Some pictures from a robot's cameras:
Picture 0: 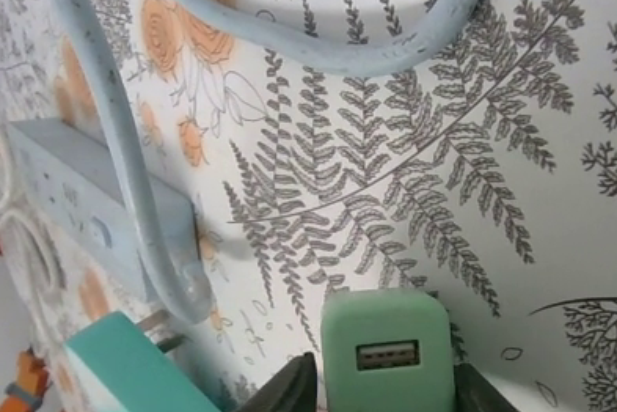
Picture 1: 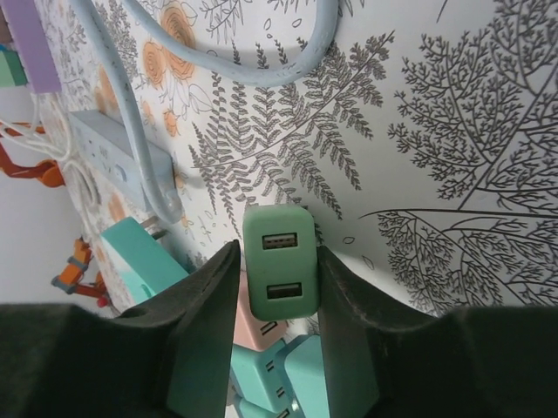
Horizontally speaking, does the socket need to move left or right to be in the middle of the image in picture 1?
Right.
